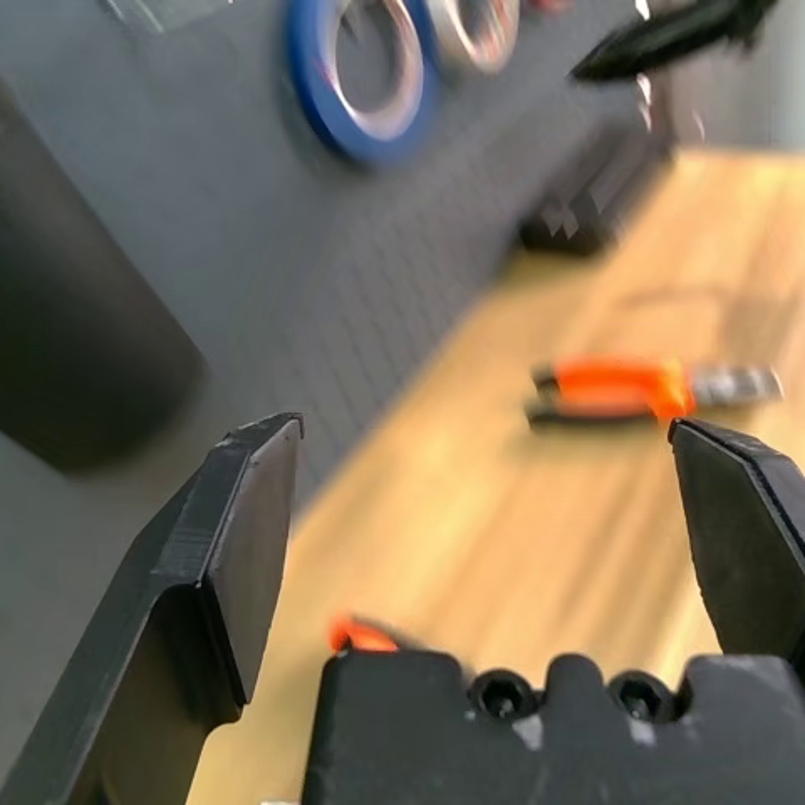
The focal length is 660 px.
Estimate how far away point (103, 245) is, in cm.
18.8
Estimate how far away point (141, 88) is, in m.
0.287
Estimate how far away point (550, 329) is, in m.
0.514
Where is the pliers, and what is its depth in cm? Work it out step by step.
Pixel: (594, 389)
Edges: (539, 393), (781, 384)
Size in the image = sqrt((781 - 539)^2 + (393 - 384)^2) = 242 px
Actual size ≈ 15.4 cm
Depth = focal length * actual size / size in the image = 660 * 15.4 / 242 = 42.0 cm
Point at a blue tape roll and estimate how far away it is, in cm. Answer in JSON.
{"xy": [339, 135], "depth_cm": 36.9}
